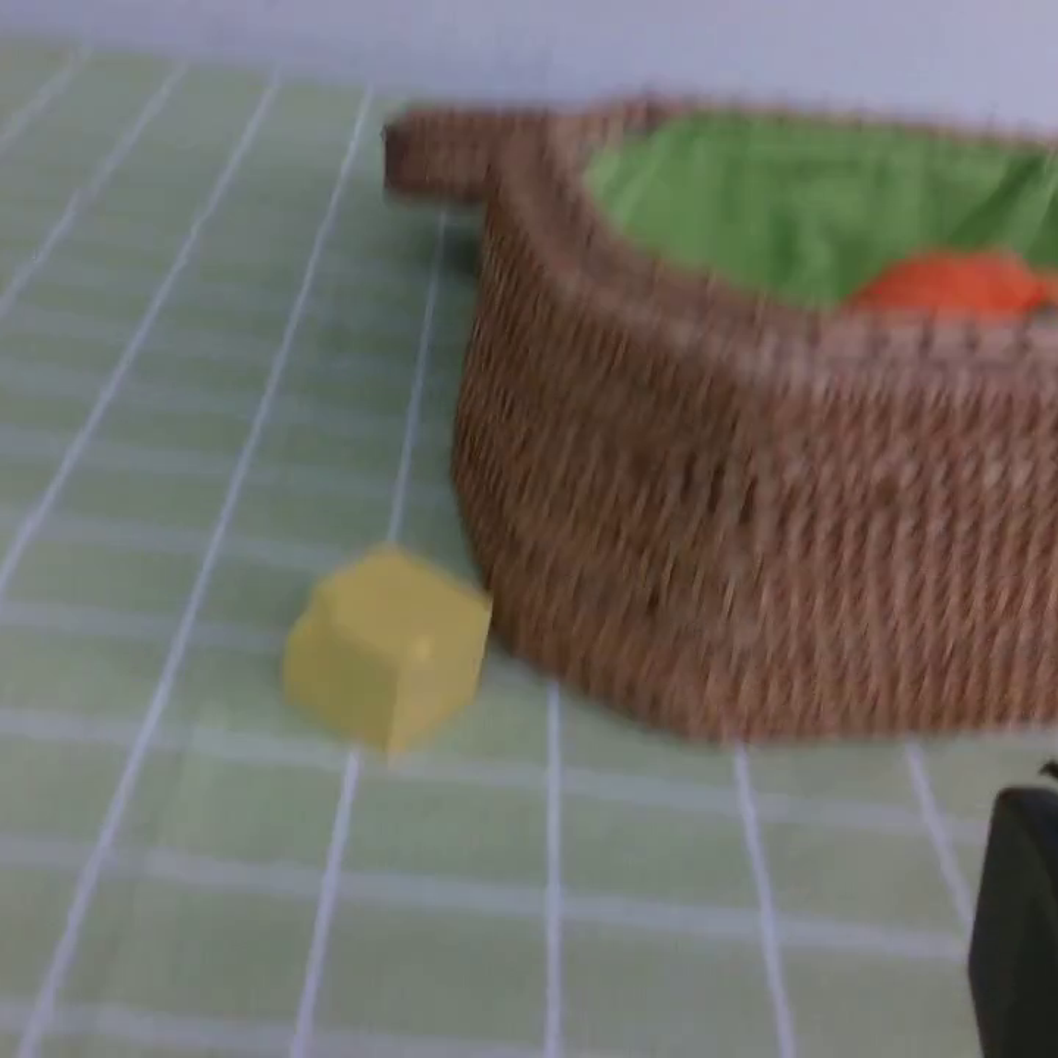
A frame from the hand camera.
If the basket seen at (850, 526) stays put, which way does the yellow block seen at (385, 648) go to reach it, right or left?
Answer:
right
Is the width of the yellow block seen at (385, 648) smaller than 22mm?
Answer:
no
